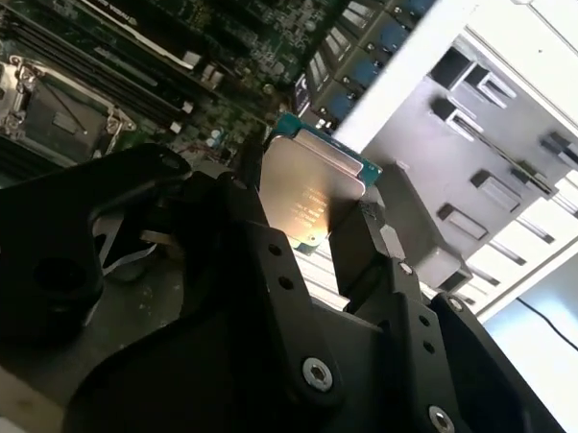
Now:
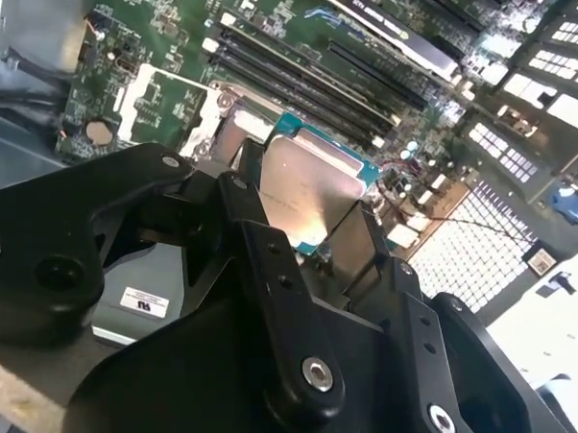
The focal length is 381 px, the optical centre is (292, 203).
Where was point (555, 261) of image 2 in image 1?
hidden
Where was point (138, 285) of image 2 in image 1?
out of view
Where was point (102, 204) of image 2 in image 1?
on the gripper
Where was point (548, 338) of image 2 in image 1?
hidden
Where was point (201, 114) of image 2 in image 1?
[1, 87]
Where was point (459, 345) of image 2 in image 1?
on the gripper
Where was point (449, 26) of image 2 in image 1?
[235, 21]
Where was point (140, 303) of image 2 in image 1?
out of view
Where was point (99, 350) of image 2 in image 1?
on the gripper
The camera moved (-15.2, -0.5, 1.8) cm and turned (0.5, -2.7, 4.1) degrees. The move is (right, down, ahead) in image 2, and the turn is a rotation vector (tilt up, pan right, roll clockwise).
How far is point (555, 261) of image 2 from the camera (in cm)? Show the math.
In image 1: hidden, so can't triangulate
Depth ≈ 19.9 cm
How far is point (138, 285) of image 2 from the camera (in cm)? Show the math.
In image 1: out of view, so can't triangulate
Depth ≈ 26.4 cm
